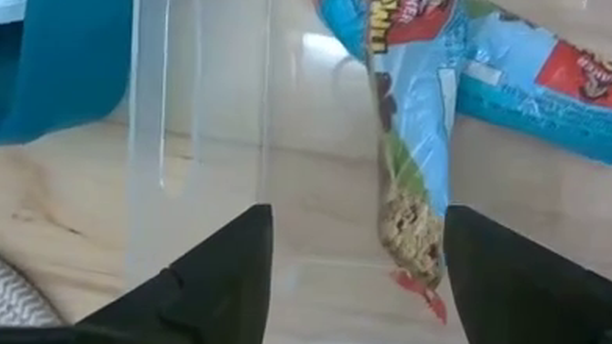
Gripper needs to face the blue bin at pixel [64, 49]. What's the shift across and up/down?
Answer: Left: 8.8cm, then up: 2.6cm
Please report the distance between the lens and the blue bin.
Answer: 15.9cm
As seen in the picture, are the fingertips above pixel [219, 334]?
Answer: Yes
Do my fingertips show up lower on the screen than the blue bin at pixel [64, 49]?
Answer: Yes
